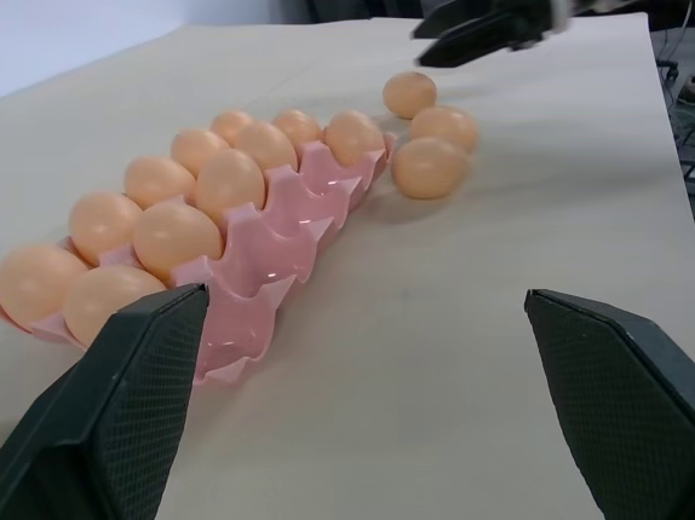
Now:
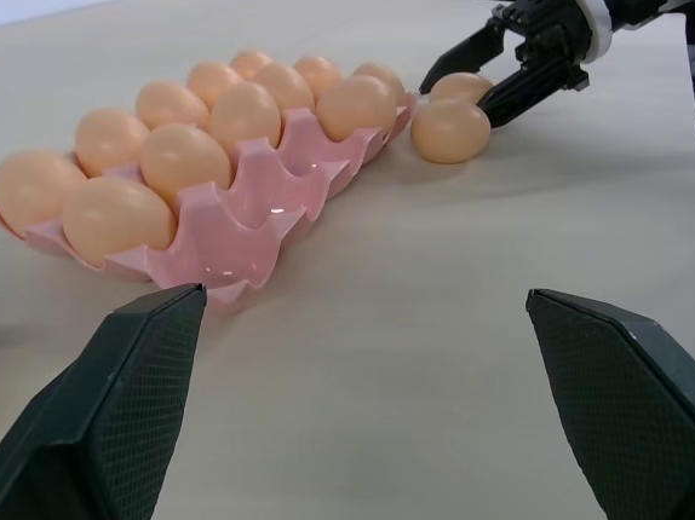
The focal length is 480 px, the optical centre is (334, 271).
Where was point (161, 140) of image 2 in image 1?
[151, 221]
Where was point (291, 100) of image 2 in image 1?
[273, 158]
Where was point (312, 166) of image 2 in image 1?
[300, 223]
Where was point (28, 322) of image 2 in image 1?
hidden
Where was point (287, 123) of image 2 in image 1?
[271, 184]
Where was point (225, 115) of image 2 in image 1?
[210, 185]
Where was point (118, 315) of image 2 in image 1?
on the gripper
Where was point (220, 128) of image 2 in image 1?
[207, 198]
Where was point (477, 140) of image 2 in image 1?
[457, 172]
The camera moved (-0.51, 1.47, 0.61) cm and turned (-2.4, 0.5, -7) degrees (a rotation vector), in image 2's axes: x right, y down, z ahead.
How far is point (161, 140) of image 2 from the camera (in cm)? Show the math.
Match in image 1: (151, 221)
Lens distortion: small
With the camera's turn undone = (151, 221) rotated by (2.4, -0.5, 7) degrees = (154, 178)
Disparity in y = 178 − 140 = 38 px
Pixels from centre = 178 − 271 = -93 px
Depth = (focal length × move down − pixels from centre × move ahead) / disparity = (480 × 1.47 − (-93) × 0.61) / 38 = (705.6 − (-56.73)) / 38 = 762.33 / 38 = 20.1 cm
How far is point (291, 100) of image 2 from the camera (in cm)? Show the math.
Match in image 1: (273, 158)
Lens distortion: small
With the camera's turn undone = (273, 158) rotated by (2.4, -0.5, 7) degrees = (284, 130)
Disparity in y = 130 − 100 = 30 px
Pixels from centre = 130 − 271 = -141 px
Depth = (focal length × move down − pixels from centre × move ahead) / disparity = (480 × 1.47 − (-141) × 0.61) / 30 = (705.6 − (-86.01)) / 30 = 791.61 / 30 = 26.4 cm
